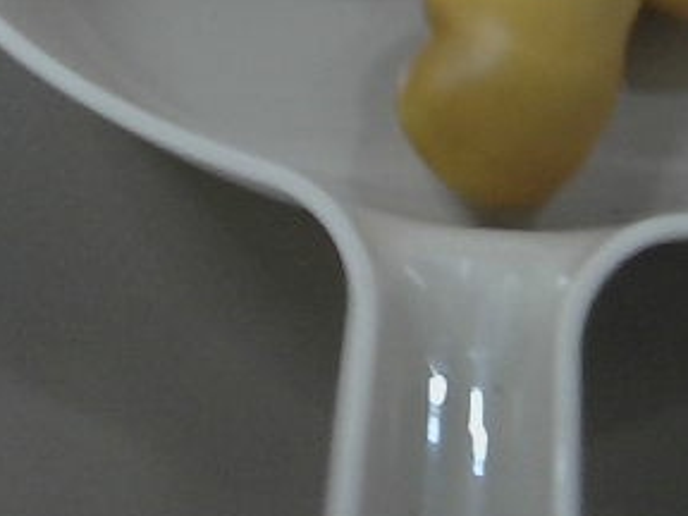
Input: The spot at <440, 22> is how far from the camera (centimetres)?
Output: 18.4 cm
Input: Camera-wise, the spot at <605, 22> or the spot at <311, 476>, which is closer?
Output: The spot at <605, 22>
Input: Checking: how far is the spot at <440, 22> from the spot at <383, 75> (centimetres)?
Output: 3.7 cm
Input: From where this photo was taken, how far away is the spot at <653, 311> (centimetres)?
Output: 21.5 cm
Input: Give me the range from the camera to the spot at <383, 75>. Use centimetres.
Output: 22.0 cm
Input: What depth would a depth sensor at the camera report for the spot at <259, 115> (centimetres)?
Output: 21.8 cm
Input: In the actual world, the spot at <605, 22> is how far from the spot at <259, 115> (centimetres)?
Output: 7.1 cm
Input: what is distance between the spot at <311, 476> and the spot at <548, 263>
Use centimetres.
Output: 7.7 cm
